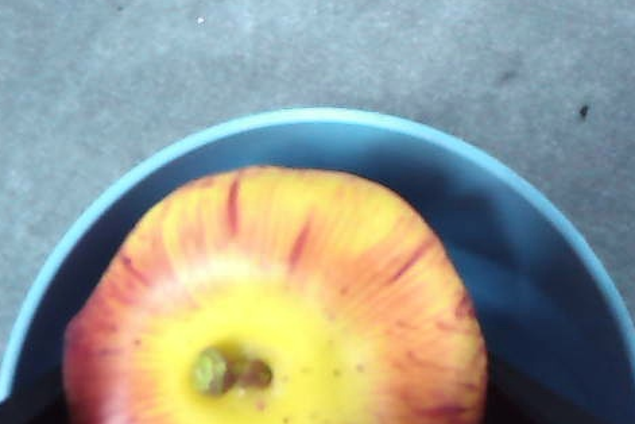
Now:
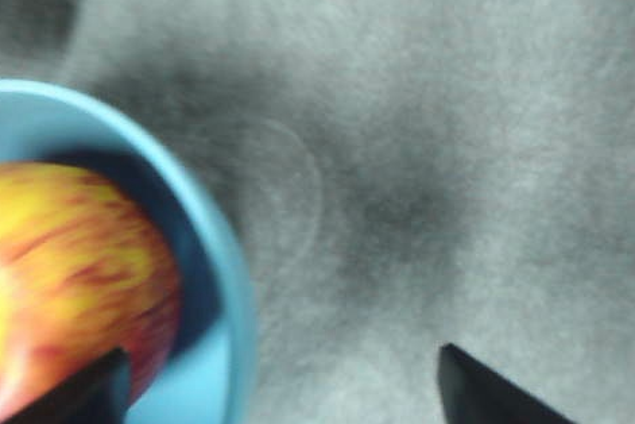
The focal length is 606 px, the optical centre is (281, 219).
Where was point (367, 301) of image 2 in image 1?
out of view
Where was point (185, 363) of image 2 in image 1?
out of view
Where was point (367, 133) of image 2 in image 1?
[612, 260]
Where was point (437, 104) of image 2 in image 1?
out of view
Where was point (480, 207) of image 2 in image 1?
out of view
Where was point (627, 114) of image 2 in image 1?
out of view
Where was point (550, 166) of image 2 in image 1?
out of view
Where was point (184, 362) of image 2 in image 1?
out of view
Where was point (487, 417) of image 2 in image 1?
on the gripper
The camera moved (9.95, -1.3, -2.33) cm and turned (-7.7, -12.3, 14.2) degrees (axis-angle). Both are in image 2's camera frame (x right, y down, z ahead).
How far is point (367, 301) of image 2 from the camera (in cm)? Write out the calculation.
In image 1: out of view, so can't triangulate
Depth by eye ≈ 16.7 cm
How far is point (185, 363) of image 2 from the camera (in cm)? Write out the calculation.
In image 1: out of view, so can't triangulate
Depth by eye ≈ 17.1 cm
